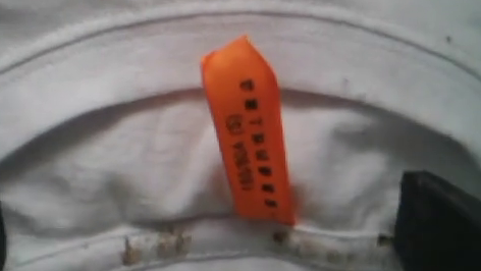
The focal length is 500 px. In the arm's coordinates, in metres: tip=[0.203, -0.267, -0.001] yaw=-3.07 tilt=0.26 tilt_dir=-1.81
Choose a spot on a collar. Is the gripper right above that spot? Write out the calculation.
Collar: at (175, 246)
Where the gripper would land: (199, 211)
Offset right in the image ≈ -0.005 m
Offset up in the image ≈ -0.010 m
Image right, in the arm's axes = (cos(yaw), sin(yaw)) = (cos(-3.07), sin(-3.07)) = (-0.997, -0.072)
Image up, in the arm's axes = (-sin(yaw), cos(yaw)) = (0.072, -0.997)
Move = offset right × image right + offset up × image up = -0.005 × (-0.997, -0.072) + (-0.010) × (0.072, -0.997) = (0.004, 0.010) m
Goal = tip + move = (0.203, -0.267) + (0.004, 0.010) = (0.207, -0.257) m
Distance to move = √(0.004² + 0.010²) = 0.011 m
Lined up (within 0.02 m)? 0.011 < 0.02, so yes
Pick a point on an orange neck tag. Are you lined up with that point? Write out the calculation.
Orange neck tag: at (251, 134)
Where the gripper would land: (199, 211)
Offset right in the image ≈ 0.010 m
Offset up in the image ≈ 0.022 m
Image right, in the arm's axes = (cos(yaw), sin(yaw)) = (cos(-3.07), sin(-3.07)) = (-0.997, -0.072)
Image up, in the arm's axes = (-sin(yaw), cos(yaw)) = (0.072, -0.997)
Move = offset right × image right + offset up × image up = 0.010 × (-0.997, -0.072) + 0.022 × (0.072, -0.997) = (-0.008, -0.023) m
Goal = tip + move = (0.203, -0.267) + (-0.008, -0.023) = (0.195, -0.290) m
Distance to move = √((-0.008)² + (-0.023)²) = 0.024 m
Lined up (within 0.02 m)? 0.024 ≥ 0.02, so no
